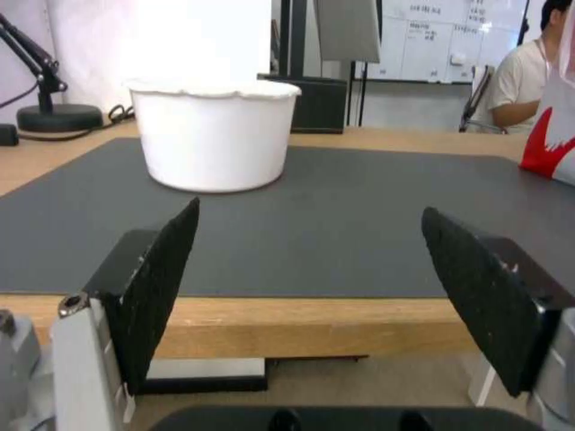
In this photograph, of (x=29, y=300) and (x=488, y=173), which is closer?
(x=29, y=300)

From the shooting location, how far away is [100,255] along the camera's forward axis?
0.250m

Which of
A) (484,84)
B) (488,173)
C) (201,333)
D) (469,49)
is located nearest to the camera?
(201,333)

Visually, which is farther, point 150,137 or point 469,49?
point 469,49

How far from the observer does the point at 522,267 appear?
83 millimetres

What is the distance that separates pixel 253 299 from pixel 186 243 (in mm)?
110

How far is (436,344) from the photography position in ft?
0.719

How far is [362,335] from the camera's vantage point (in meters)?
0.211

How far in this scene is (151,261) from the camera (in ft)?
0.304

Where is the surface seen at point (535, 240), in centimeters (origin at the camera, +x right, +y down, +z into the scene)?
(27.1, 2.0, 31.4)

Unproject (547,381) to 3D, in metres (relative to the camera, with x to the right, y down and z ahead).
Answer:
(0.067, 0.032, 0.074)

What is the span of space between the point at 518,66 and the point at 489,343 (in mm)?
2325

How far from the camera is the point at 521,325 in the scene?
7.7 cm

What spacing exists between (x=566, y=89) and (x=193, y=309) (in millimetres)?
584

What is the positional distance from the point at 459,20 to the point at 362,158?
2.901m

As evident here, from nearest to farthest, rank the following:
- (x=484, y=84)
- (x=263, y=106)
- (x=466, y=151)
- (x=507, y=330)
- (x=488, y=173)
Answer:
1. (x=507, y=330)
2. (x=263, y=106)
3. (x=488, y=173)
4. (x=466, y=151)
5. (x=484, y=84)

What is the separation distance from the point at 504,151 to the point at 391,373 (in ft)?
2.742

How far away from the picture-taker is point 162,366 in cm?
108.5

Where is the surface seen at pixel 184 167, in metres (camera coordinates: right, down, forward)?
(-0.122, -0.044, 0.350)

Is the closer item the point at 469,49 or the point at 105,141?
the point at 105,141

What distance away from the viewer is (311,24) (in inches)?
101.37

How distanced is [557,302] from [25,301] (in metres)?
0.285

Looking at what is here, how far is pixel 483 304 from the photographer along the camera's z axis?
3.62 inches
